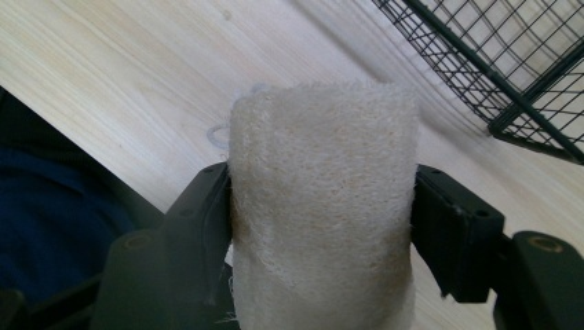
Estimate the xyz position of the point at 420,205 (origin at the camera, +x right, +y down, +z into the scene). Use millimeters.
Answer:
(38, 12, 87)

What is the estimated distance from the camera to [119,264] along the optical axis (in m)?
0.060

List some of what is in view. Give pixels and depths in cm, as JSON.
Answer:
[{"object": "pale loofah sponge", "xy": [321, 200], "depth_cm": 7.8}]

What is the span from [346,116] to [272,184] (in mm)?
26

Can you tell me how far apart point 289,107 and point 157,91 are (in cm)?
17.6

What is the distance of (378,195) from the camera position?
0.078m

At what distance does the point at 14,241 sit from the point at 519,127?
43.2cm

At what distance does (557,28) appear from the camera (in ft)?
0.577

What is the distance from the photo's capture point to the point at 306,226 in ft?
0.261

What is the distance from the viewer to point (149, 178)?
0.235 metres

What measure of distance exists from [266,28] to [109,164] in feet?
0.528

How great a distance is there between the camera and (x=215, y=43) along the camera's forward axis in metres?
0.203

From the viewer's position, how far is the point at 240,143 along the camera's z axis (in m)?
0.083

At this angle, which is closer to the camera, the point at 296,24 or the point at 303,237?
the point at 303,237

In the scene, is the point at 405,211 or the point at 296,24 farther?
the point at 296,24

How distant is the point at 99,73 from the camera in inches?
8.63

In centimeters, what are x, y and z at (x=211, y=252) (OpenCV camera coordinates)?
(-2.0, 2.2, 7.5)

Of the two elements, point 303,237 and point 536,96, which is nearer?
point 303,237
